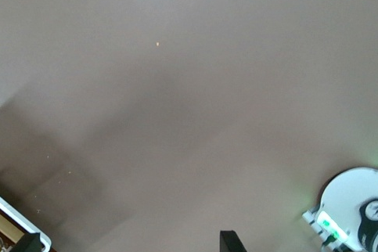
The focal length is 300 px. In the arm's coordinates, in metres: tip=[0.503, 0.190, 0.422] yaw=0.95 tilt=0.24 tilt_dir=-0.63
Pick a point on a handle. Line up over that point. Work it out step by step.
Handle: pixel (4, 208)
Where the gripper would land: (143, 78)
Offset right in the picture ≈ -0.225 m
Offset up in the picture ≈ -0.176 m
Picture right, in the arm's axes = (cos(yaw), sin(yaw)) = (cos(0.95), sin(0.95)) = (0.582, 0.813)
Picture up, in the arm's axes = (-sin(yaw), cos(yaw)) = (-0.813, 0.582)
Move = offset right * picture right + offset up * picture up = -0.225 * (0.582, 0.813) + (-0.176) * (-0.813, 0.582) = (0.012, -0.285) m
Goal = tip + move = (0.503, 0.190) + (0.012, -0.285) = (0.515, -0.095) m
Length of the move = sqrt(0.012^2 + (-0.285)^2) = 0.285 m
Lined up to begin with (within 0.02 m)? 0.285 >= 0.02, so no
